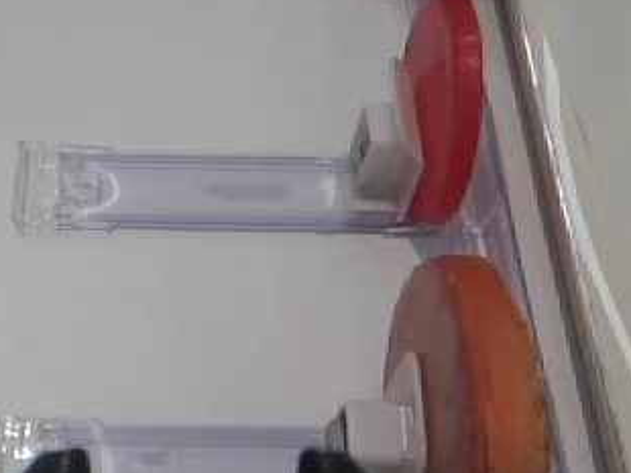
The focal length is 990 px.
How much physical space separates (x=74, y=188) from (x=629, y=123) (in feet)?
0.746

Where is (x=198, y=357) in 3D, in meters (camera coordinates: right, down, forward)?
(-0.041, 0.042, 0.346)

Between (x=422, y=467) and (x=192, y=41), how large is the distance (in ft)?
0.729

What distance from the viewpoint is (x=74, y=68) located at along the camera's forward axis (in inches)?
15.97

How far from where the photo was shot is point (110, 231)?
0.367m

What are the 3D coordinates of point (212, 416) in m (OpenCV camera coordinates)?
(-0.035, 0.061, 0.335)

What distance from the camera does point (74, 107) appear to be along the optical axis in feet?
1.295

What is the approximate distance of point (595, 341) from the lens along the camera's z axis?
373 millimetres

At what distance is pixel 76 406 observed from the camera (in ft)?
1.078

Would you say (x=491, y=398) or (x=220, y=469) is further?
(x=220, y=469)

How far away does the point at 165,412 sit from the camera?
0.333 m

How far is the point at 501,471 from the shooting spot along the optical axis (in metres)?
0.242

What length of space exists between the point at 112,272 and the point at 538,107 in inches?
7.31

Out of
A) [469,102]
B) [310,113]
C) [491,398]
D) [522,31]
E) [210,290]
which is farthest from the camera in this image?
[522,31]

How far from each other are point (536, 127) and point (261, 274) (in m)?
0.132

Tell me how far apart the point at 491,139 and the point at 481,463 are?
0.198 metres

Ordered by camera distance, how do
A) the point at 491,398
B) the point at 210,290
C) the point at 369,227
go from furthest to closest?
the point at 369,227, the point at 210,290, the point at 491,398

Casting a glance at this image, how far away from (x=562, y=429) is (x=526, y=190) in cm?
9.7

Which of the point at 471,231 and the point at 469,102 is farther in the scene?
the point at 471,231

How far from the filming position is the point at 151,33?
0.422 meters

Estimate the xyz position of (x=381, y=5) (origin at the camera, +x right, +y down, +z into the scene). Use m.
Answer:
(0.028, -0.101, 0.449)

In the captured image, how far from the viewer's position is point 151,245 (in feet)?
1.202

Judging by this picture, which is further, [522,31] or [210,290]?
[522,31]
